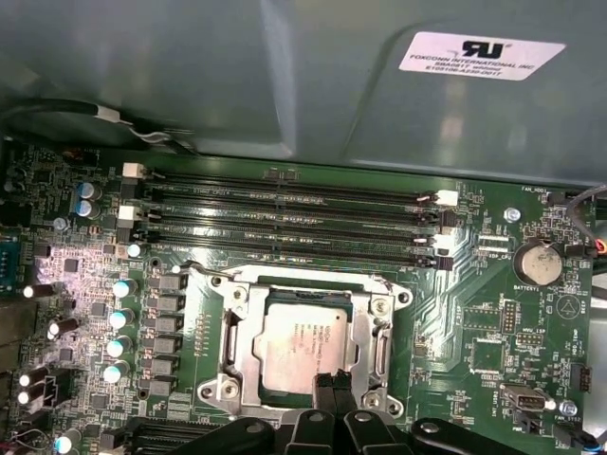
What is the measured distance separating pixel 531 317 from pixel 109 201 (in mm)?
222

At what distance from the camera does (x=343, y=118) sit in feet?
0.415

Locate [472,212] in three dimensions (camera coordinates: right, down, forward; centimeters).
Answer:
(8.7, -1.0, 19.0)

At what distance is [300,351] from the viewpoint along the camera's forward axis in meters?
0.179

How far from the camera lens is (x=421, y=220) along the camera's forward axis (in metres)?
0.185

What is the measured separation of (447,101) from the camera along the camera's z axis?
10.5cm

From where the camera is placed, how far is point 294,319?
0.590 ft

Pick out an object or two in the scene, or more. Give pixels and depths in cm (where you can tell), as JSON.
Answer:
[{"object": "thin wire lever", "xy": [384, 356]}, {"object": "case wall", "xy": [236, 75], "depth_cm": 10.5}, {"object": "cpu cover", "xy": [248, 332], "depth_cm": 18.0}, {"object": "green motherboard", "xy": [493, 313], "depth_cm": 18.8}, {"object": "coin battery", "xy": [535, 262], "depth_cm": 18.3}]

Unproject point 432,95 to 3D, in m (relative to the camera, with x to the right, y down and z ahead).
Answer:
(0.036, -0.038, 0.102)

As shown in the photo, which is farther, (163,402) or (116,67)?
(163,402)

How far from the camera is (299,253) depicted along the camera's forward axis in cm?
18.8

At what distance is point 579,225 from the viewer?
6.84 inches

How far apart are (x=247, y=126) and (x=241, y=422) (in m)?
0.107

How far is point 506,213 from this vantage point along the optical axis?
190 mm

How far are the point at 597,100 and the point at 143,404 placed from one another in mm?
217

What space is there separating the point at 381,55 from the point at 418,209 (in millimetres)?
112

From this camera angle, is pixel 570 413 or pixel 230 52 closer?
pixel 230 52

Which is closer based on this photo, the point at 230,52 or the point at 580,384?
the point at 230,52
